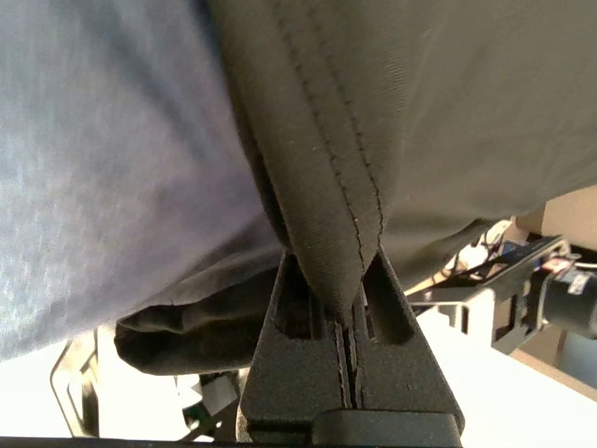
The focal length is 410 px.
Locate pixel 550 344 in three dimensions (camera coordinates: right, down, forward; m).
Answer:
(0.752, 0.361, 1.216)

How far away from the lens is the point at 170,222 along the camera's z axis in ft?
0.51

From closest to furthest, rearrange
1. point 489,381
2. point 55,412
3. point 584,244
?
point 489,381, point 55,412, point 584,244

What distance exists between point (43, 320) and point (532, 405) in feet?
1.16

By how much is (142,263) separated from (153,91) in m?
0.07

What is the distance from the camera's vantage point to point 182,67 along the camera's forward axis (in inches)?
4.80

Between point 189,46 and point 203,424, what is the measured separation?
623 mm

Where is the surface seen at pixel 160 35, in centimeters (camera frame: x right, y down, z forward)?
(-3.9, -5.3, 11.4)

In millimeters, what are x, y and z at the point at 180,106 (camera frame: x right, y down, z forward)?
(-38, -38, 130)

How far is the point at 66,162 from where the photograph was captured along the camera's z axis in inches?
4.82

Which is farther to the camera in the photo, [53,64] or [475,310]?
[475,310]

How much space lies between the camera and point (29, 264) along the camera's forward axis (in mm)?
134

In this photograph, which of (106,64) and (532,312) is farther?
(532,312)

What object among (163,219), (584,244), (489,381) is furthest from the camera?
(584,244)

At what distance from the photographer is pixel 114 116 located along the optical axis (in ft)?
0.40

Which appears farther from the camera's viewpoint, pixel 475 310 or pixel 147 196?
pixel 475 310

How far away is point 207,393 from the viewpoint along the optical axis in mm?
644

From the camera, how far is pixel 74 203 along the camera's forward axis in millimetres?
130

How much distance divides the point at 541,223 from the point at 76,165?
1.47 m

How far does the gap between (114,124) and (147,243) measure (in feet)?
0.16

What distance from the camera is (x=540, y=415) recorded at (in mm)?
318

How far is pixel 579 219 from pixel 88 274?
55.33 inches

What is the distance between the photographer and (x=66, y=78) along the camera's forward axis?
0.365 feet
